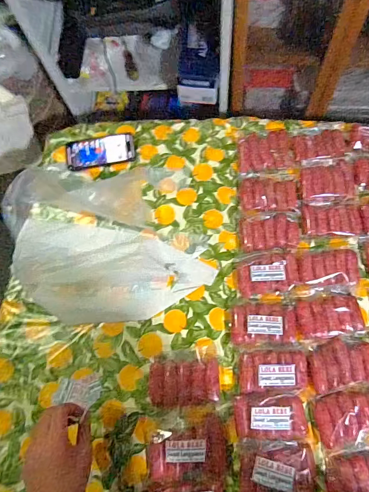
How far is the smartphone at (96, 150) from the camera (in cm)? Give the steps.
Edges: (66, 158), (134, 146)
Actual size across the view: about 16.9 cm
Size in the image = sqrt((134 - 66)^2 + (158 - 146)^2) = 69 px
Focal length: about 340 px
Distance from the camera = focal length * actual size / size in the image = 340 * 16.9 / 69 = 83.3 cm
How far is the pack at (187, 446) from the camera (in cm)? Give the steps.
Edges: (146, 452), (227, 452)
Actual size across the view: about 14.5 cm
Size in the image = 227 - 146 = 81 px
Distance from the camera = focal length * actual size / size in the image = 340 * 14.5 / 81 = 60.9 cm
